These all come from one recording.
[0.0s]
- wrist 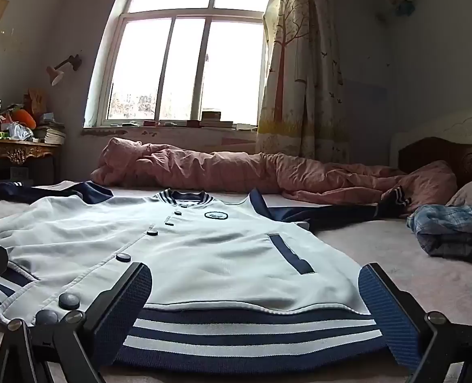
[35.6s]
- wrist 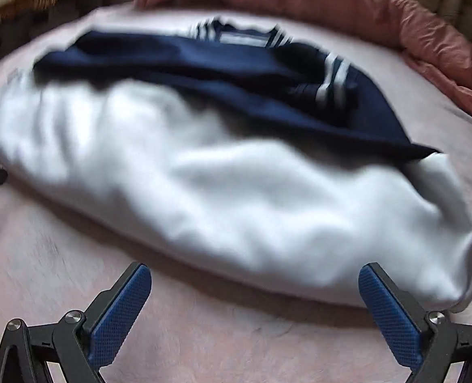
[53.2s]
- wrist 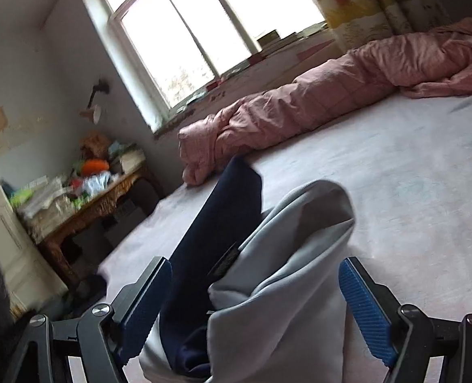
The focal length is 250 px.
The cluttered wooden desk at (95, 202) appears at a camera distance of 1.22 m.
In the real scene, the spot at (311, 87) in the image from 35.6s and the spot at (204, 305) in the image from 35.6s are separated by 0.23 m, point to point.
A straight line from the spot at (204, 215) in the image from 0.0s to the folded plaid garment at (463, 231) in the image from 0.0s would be 0.57 m long.
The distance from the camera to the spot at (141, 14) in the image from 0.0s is 1.57 m.
